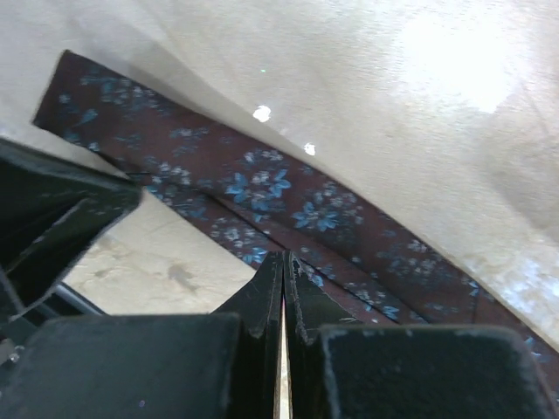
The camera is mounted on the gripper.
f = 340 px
<question>Point (x=489, y=173) is how far from the camera? Measure in millimeters. Format: JSON</question>
<answer>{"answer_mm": 150}</answer>
<question>Point (x=142, y=206) is how far from the camera? Measure in millimeters. Format: JSON</question>
<answer>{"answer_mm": 198}</answer>
<question>Point (x=357, y=72) is how far from the camera? Measure in millimeters. Format: JSON</question>
<answer>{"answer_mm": 146}</answer>
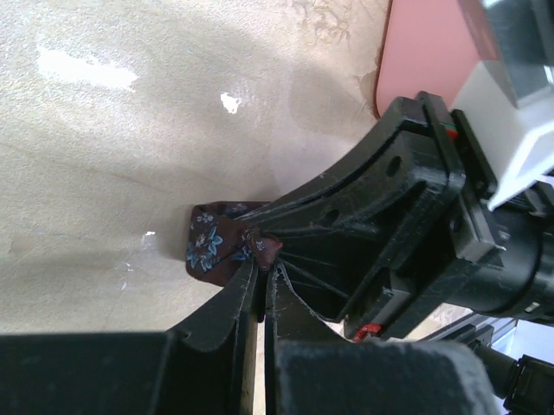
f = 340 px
<question>Point (x=71, y=121) is how far from the camera? Measure in millimeters. Format: JSON</question>
<answer>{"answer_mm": 138}</answer>
<question>Point (x=260, y=85) is how far from the camera? Measure in millimeters. Format: JSON</question>
<answer>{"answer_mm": 193}</answer>
<question>Point (x=100, y=225) is how far from the camera? Measure in millimeters. Format: JSON</question>
<answer>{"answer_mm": 155}</answer>
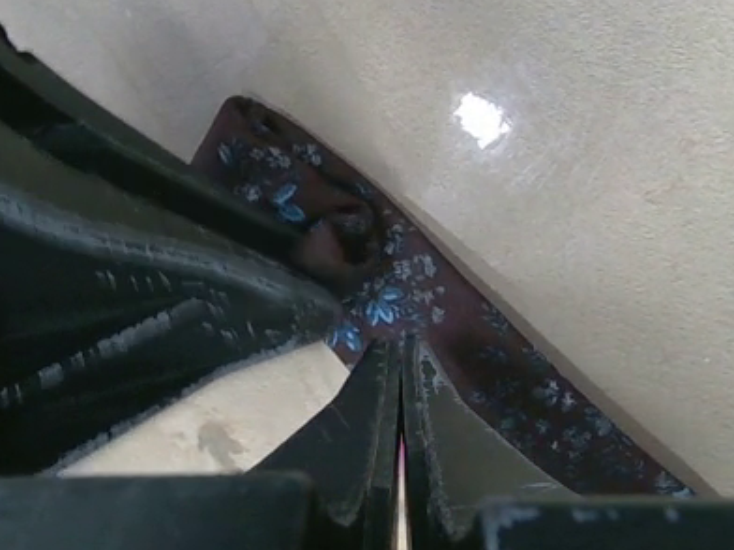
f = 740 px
<question>Point (x=719, y=423) is how far from the camera? Measure in millimeters. Format: JSON</question>
<answer>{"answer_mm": 157}</answer>
<question>Point (x=487, y=2) is how far from the camera? Measure in millimeters. Format: JSON</question>
<answer>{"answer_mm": 154}</answer>
<question>Point (x=725, y=229) is how far from the camera? Measure in millimeters. Format: JSON</question>
<answer>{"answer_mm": 145}</answer>
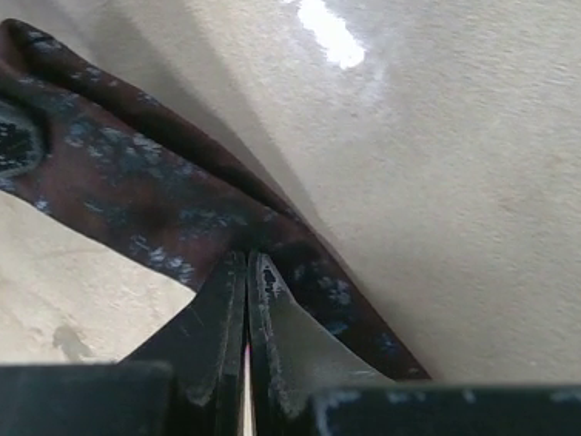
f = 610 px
<question>Point (x=128, y=347) is how far from the camera? Measure in millimeters. Format: JSON</question>
<answer>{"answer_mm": 190}</answer>
<question>Point (x=6, y=298) is how far from the camera? Measure in millimeters. Format: JSON</question>
<answer>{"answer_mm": 208}</answer>
<question>Point (x=430, y=422) is how far from the camera? Measure in millimeters. Format: JSON</question>
<answer>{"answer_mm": 33}</answer>
